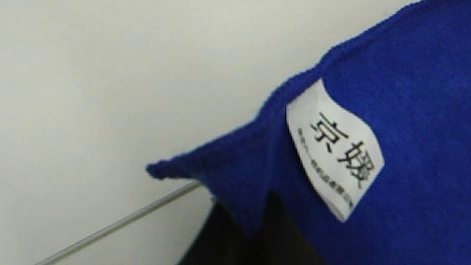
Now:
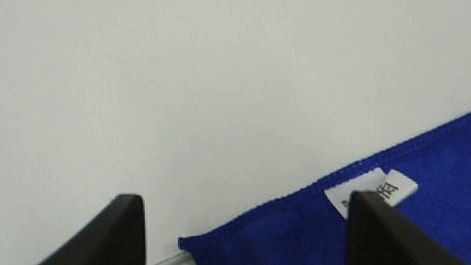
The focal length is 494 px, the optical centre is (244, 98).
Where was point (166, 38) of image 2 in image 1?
[66, 46]
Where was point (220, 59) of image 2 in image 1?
[116, 66]
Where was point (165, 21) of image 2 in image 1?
[64, 29]
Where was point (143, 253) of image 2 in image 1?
on the gripper
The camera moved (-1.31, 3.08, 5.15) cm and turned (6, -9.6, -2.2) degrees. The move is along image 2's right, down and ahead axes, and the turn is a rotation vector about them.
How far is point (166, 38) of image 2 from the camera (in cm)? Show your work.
Match in image 1: (66, 46)
Lens distortion: small
Without the rotation = (66, 46) rotated by (-6, 9.6, 2.2) degrees = (157, 94)
Shift in y = 94 - 38 = 56 px
Pixels from centre = 94 - 98 = -4 px
Depth = (focal length * move down - pixels from centre * move ahead) / shift = (494 * 3.08 - (-4) * 5.15) / 56 = (1521.52 - (-20.6)) / 56 = 1542.12 / 56 = 27.5 cm
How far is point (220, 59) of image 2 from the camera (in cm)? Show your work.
Match in image 1: (116, 66)
Lens distortion: small
Without the rotation = (116, 66) rotated by (-6, 9.6, 2.2) degrees = (202, 115)
Shift in y = 115 - 59 = 56 px
Pixels from centre = 115 - 98 = 17 px
Depth = (focal length * move down - pixels from centre * move ahead) / shift = (494 * 3.08 - 17 * 5.15) / 56 = (1521.52 - 87.55) / 56 = 1433.97 / 56 = 25.6 cm
